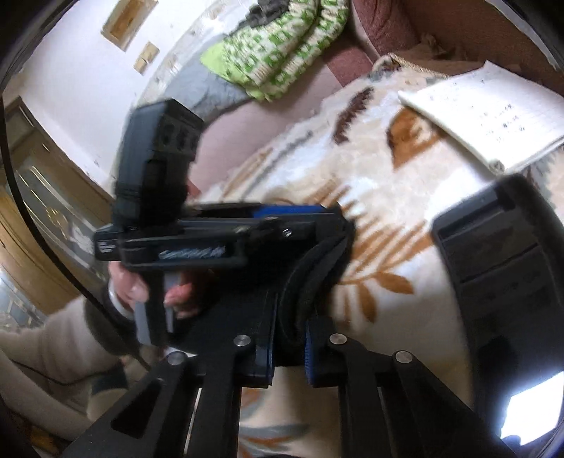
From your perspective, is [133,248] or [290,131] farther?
[290,131]

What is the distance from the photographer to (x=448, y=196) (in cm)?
10.7

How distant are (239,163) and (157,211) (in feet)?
1.866

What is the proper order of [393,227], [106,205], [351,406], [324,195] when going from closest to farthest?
1. [351,406]
2. [393,227]
3. [324,195]
4. [106,205]

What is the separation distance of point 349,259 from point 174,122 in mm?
153

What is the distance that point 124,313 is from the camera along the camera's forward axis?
5.79 inches

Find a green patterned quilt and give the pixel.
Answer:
[279, 49]

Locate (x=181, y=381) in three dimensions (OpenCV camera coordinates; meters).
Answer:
(-0.036, 0.047, 0.056)

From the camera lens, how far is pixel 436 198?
0.374ft

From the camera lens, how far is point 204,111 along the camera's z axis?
1.775 ft

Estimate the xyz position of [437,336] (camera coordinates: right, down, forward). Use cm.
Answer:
(6.8, 4.3, 7.5)

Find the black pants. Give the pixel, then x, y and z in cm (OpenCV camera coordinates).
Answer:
(310,268), at (1.4, 1.5, 13.1)

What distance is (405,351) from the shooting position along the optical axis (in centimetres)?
6.8

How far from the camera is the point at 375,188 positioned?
0.516 feet

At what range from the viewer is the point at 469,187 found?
9.8 centimetres

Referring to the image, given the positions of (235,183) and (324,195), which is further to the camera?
(235,183)

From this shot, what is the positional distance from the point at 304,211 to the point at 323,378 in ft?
0.382

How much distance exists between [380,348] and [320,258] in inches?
2.58

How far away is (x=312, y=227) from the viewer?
13.9cm
